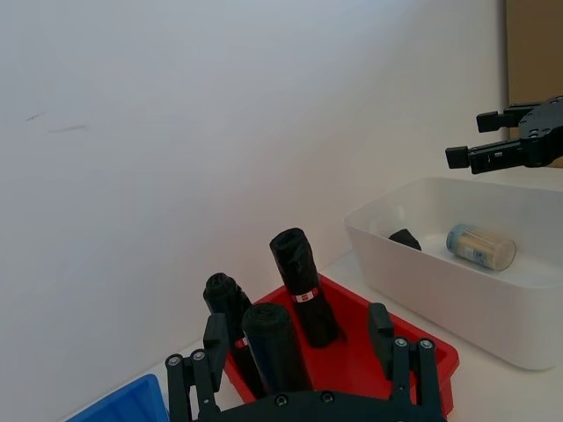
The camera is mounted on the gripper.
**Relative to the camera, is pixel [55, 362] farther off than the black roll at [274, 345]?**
Yes

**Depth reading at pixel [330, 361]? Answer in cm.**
42.7 centimeters

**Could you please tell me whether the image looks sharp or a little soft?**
The image looks a little soft, with fine details not very crisp.

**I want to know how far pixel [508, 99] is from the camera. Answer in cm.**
81.1 centimeters

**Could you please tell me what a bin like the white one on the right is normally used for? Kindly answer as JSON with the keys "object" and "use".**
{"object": "white bin", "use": "holding and storing items"}

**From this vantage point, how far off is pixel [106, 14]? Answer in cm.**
41.3 centimeters

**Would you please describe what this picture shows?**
A black robot gripper is positioned over a red bin holding dark cylindrical objects, with a white bin containing a couple of items to the right, part of a blue bin at the lower left, and another black gripper at the upper right.

